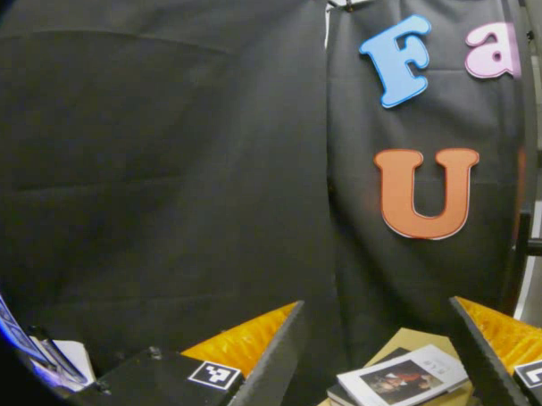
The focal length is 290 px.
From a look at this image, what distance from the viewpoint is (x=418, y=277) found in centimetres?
82.6

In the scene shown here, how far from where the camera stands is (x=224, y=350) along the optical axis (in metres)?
0.106

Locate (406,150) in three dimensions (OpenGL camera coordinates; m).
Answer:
(0.414, 0.186, -0.794)

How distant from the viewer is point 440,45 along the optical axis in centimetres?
64.9

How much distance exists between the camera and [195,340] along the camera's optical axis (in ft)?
2.294

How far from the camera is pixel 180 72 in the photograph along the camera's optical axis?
2.004 ft

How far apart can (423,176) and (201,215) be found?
651 millimetres

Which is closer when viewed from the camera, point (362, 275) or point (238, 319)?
point (238, 319)

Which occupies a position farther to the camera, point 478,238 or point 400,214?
point 400,214

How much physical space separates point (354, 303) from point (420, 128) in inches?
29.78

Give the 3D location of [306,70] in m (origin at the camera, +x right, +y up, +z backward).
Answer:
(0.082, 0.463, -0.797)

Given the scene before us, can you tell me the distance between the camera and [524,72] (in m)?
0.194

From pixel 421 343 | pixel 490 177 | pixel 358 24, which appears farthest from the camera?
pixel 358 24

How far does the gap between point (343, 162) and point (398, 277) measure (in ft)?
1.592

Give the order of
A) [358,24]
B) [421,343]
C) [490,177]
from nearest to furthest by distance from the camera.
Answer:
[490,177], [421,343], [358,24]

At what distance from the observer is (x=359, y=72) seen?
2.791ft

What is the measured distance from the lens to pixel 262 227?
2.561 feet

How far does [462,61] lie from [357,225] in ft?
2.306

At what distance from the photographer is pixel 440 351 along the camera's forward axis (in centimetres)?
54.3

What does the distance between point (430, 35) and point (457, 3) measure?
18.6cm

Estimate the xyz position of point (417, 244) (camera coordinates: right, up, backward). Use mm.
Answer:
(453, -158, -810)

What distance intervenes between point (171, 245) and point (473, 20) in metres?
1.145

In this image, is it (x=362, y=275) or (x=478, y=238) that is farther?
(x=362, y=275)
